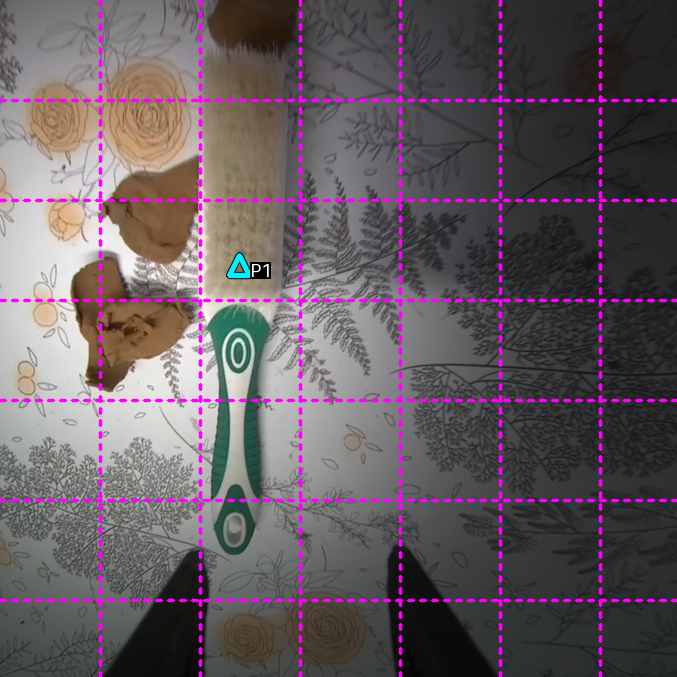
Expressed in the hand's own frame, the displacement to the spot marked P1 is 22mm left, 36mm up and 97mm forward.
